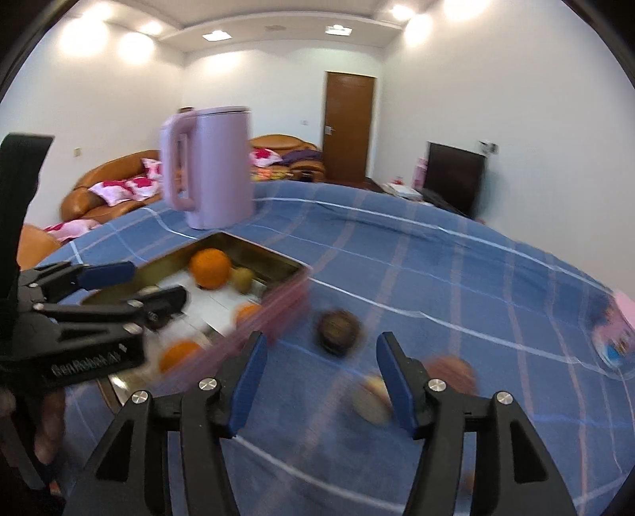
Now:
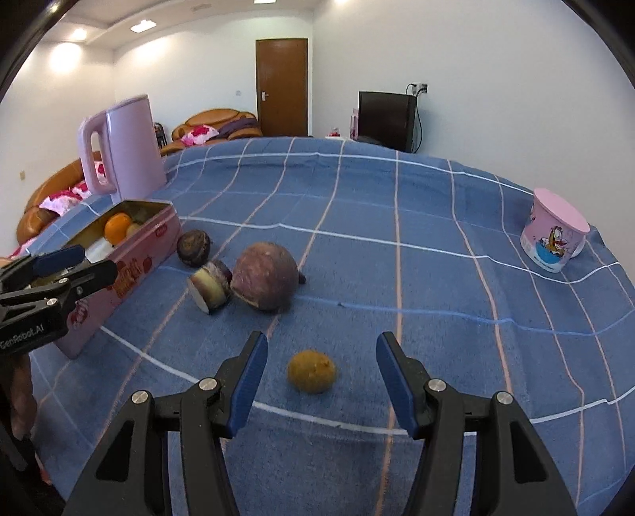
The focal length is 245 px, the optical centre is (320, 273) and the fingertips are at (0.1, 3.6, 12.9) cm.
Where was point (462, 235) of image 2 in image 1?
[557, 336]
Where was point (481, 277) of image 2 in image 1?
[575, 383]
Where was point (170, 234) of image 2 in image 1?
[303, 305]
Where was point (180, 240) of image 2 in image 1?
[324, 320]
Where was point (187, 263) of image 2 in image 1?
[330, 350]
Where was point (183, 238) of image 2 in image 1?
[328, 319]
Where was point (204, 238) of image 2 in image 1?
[356, 326]
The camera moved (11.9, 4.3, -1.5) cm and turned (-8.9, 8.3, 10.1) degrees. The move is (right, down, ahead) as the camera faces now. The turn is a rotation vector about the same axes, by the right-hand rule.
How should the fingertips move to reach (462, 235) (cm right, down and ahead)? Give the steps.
In image 1: (557, 336)
Lens distortion: too large to triangulate
Depth ~ 26.8 cm
Right of the camera ~ 17.9 cm
Down from the camera ~ -4.7 cm
From the fingertips = (right, down, depth) - fingertips = (17.9, -4.7, 26.8) - (0.1, 3.6, 12.9) = (17.8, -8.3, 13.9) cm
Would the fingertips close on that exact spot? no
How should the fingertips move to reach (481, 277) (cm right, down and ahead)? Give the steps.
In image 1: (575, 383)
Lens distortion: too large to triangulate
Depth ~ 20.4 cm
Right of the camera ~ 16.0 cm
Down from the camera ~ 0.4 cm
From the fingertips = (right, down, depth) - fingertips = (16.0, 0.4, 20.4) - (0.1, 3.6, 12.9) = (15.9, -3.2, 7.5) cm
Would the fingertips close on that exact spot? no
